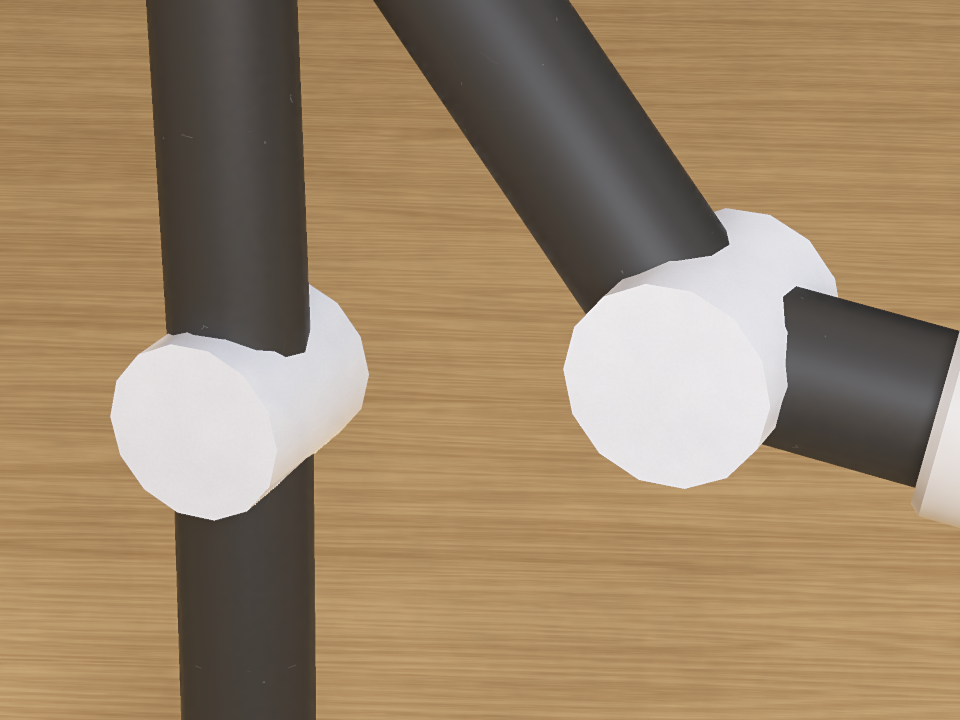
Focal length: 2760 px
Can you tell me whether the point at <657, 133> or the point at <849, 483> is closer to the camera? Reply in plain English.
Answer:
The closer one is the point at <657, 133>.
Which of the point at <362, 210> and the point at <177, 577> is at the front, depth-wise? Reply in plain English.
Answer:
The point at <177, 577> is nearer.
How far does the point at <281, 616> lie from the point of view of this shot? Reply in plain English.
Answer:
95.1cm, roughly.
What's the distance from my viewpoint to the point at <110, 90>? Reply in plain English.
Answer:
That's 186.0cm.
The point at <319, 665> — depth? Reply in plain English.
Answer:
The depth is 116.2cm.
Estimate how far the point at <849, 483> lies from the point at <177, 577> in the physical scene. Reply in plain English.
Answer:
Somewhere around 46.3cm.
